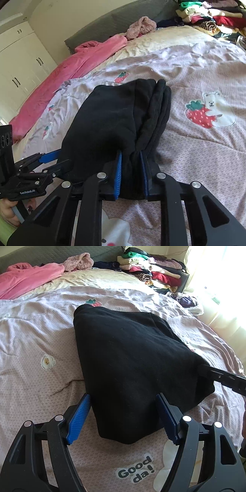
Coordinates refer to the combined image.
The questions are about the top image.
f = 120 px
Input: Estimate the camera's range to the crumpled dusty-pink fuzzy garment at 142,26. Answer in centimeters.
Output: Approximately 110.9 centimeters.
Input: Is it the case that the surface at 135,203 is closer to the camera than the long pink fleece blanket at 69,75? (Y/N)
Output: Y.
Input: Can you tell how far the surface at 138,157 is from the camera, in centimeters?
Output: Approximately 11.9 centimeters.
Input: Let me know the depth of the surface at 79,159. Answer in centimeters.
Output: Approximately 16.1 centimeters.
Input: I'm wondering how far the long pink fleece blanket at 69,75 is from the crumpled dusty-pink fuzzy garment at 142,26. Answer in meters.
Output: Approximately 1.131 meters.
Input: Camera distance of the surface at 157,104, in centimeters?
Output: Approximately 17.4 centimeters.
